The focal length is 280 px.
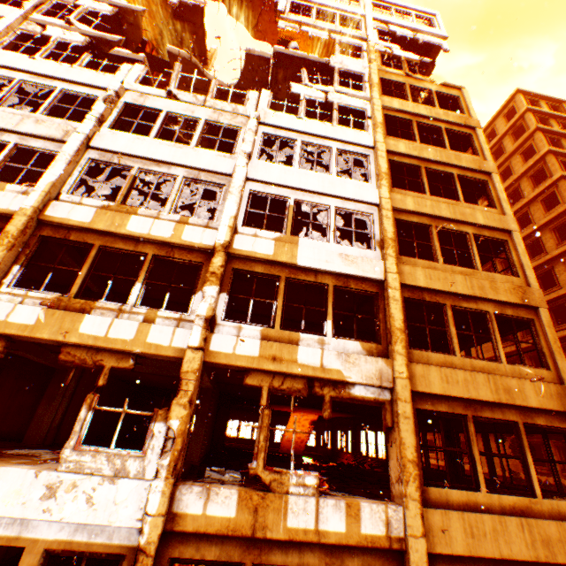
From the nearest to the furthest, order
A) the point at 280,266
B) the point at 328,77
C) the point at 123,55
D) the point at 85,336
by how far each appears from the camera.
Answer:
the point at 85,336 → the point at 280,266 → the point at 123,55 → the point at 328,77

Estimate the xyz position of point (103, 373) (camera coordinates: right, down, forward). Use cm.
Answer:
(-392, 197, 616)

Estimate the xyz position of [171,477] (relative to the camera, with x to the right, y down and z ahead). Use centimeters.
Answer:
(-210, 365, 532)

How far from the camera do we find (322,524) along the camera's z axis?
5457 millimetres

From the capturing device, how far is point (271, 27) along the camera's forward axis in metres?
17.9

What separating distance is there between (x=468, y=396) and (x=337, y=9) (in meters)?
21.3

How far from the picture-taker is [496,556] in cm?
567

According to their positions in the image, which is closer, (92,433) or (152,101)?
(152,101)

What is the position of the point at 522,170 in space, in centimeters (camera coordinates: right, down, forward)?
(2181, -1028, 2580)

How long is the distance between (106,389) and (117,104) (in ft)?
38.3

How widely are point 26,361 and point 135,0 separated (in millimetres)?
18740

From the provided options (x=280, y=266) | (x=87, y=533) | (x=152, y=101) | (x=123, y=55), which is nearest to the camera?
(x=87, y=533)

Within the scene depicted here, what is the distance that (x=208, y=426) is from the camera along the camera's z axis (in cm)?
1091

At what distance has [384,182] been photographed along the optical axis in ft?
33.3

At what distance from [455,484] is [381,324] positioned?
3.84 metres

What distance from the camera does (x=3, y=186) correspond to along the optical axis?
784 cm

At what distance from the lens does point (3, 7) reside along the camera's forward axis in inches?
449

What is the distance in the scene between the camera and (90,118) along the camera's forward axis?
912 cm

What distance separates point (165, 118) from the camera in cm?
1022

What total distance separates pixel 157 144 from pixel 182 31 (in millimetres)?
15366

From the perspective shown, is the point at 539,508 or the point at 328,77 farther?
the point at 328,77

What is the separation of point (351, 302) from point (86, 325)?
26.5 feet
